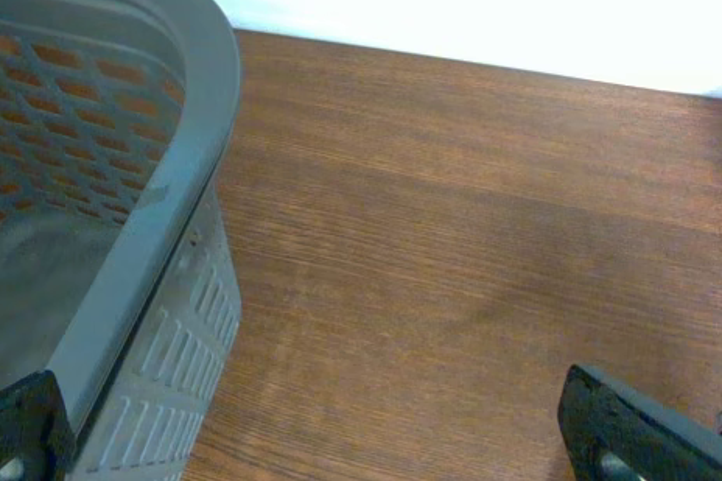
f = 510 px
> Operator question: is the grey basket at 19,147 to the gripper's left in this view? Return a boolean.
True
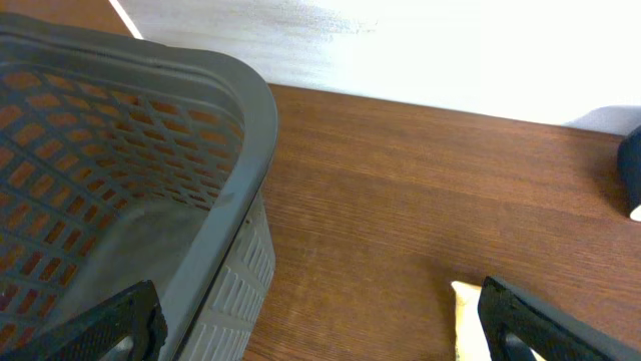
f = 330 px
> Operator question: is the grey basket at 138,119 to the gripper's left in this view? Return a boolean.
True
